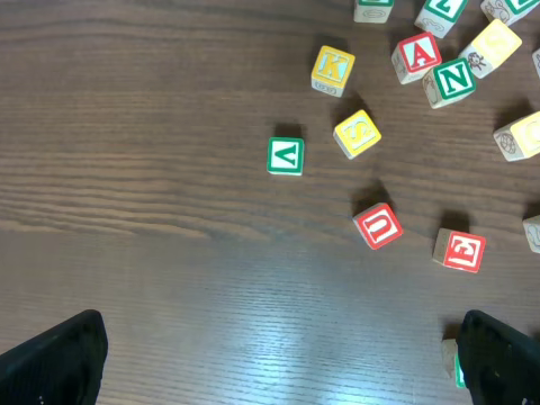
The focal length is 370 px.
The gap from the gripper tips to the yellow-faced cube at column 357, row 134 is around 245 millimeters.
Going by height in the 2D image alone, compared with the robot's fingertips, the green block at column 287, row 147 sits higher.
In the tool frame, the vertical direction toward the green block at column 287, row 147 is down.
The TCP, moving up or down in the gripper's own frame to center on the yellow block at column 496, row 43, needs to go 59 millimeters up.
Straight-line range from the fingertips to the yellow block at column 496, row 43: 320 millimeters.
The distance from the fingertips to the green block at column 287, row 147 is 237 millimeters.
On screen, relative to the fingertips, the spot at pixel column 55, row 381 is lower.
